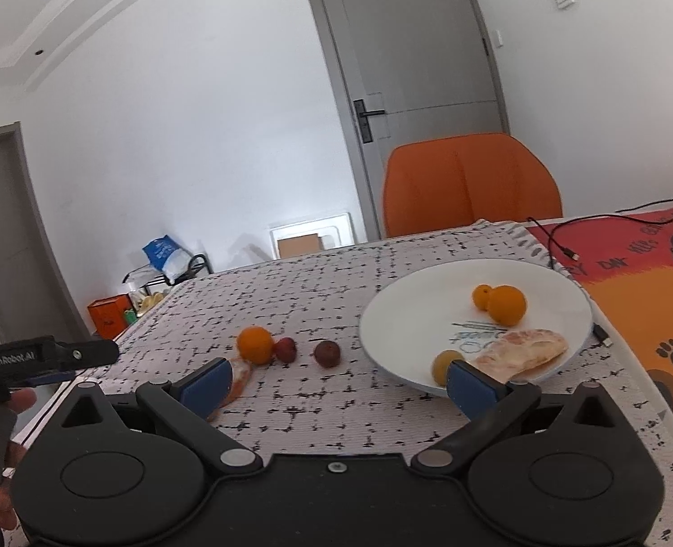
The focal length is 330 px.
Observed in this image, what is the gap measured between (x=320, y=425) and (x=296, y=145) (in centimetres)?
170.4

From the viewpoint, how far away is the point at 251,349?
12.61 inches

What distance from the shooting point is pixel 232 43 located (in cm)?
150.6

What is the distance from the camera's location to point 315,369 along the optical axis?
0.308m

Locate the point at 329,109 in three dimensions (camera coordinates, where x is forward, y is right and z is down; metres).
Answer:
(1.623, -0.036, -0.863)

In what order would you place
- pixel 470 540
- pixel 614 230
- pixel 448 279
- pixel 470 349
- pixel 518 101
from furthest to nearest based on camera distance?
pixel 518 101 → pixel 614 230 → pixel 448 279 → pixel 470 349 → pixel 470 540

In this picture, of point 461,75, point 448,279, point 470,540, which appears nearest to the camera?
point 470,540

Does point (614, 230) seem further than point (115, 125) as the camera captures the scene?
No

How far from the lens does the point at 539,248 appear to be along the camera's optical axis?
0.397 m

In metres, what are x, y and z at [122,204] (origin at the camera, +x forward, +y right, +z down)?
(1.970, -1.493, -0.490)

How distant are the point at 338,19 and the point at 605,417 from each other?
193.0 cm

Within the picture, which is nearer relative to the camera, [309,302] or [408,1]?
[309,302]

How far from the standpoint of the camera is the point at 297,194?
1.832 meters

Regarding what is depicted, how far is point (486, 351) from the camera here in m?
0.235

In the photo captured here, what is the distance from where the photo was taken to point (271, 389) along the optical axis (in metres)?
0.293

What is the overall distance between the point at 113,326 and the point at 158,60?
1967mm

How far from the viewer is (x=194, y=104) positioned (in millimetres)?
1669

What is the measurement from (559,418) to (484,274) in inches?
11.88

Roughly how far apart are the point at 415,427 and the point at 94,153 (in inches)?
102.21

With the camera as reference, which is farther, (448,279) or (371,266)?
(371,266)

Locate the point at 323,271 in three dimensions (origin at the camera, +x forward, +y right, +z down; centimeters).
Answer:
(52.8, -2.0, -0.4)

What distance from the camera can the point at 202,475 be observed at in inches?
1.89

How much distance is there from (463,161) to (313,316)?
2.127 ft
